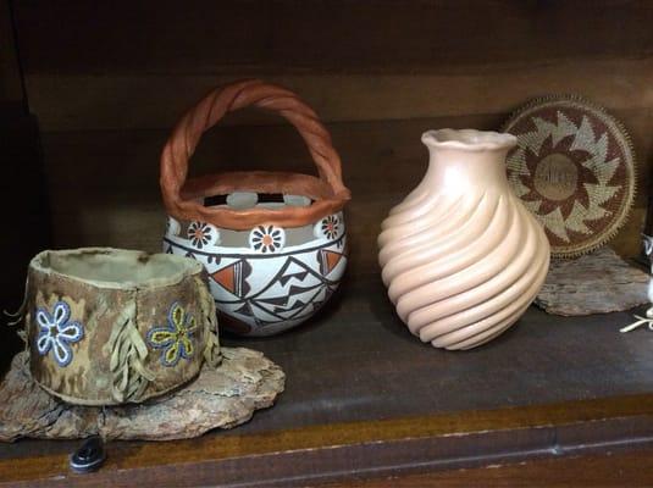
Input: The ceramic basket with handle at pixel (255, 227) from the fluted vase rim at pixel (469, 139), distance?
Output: about 19.8 cm
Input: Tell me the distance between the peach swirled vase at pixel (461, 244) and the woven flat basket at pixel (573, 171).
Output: about 24.7 cm
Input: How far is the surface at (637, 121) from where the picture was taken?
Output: about 107.0 cm
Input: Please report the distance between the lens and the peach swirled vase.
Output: about 84.2 cm
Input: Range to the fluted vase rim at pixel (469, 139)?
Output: about 88.9 cm
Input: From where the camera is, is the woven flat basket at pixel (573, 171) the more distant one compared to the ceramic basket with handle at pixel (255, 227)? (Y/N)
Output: Y
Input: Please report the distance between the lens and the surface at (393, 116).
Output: about 101.6 cm
